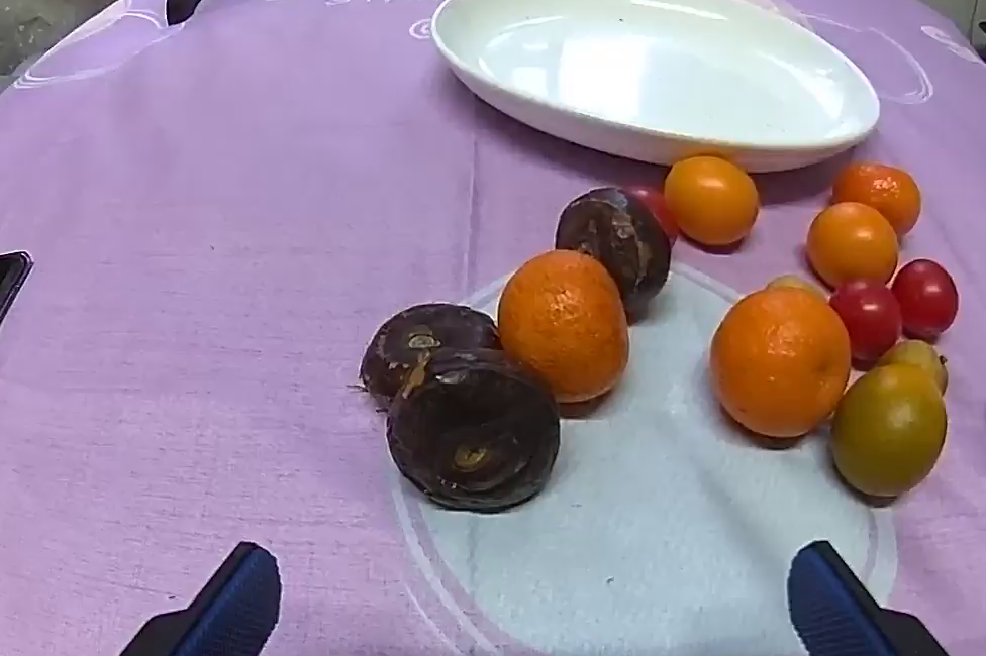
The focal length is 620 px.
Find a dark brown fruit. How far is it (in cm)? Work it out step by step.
Position in the image: (471, 429)
Opposite edges: (387, 430), (559, 430)
Span in pixels = 559 - 387 = 172 px
Actual span ≈ 4.3 cm
Distance from the camera = focal length × actual span / span in pixels = 620 × 4.3 / 172 = 15.5 cm
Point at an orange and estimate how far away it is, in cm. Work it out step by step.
Position in the image: (561, 316)
Opposite edges: (514, 272), (624, 371)
Span in pixels = √((624 - 514)² + (371 - 272)²) = 148 px
Actual span ≈ 4.2 cm
Distance from the camera = focal length × actual span / span in pixels = 620 × 4.2 / 148 = 17.6 cm
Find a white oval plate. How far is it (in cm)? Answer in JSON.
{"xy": [656, 70], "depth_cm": 33.1}
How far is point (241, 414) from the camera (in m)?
0.181
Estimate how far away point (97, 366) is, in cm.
18.8
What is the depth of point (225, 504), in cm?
16.2
